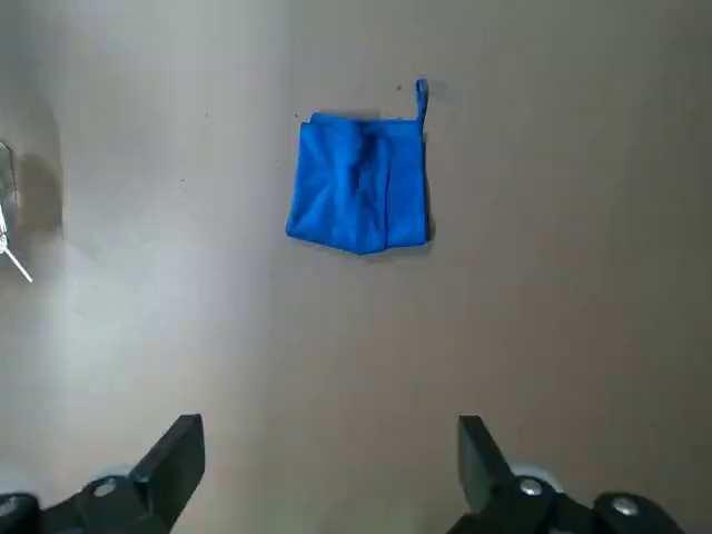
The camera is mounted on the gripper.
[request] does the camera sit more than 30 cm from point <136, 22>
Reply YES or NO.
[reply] YES
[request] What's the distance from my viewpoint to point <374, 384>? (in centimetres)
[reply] 56.1 cm
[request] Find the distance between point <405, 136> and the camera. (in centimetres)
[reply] 49.6 cm
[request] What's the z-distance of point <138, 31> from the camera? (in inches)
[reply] 18.9 in
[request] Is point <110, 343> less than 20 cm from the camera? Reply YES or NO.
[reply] NO
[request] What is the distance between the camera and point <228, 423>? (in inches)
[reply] 22.5 in
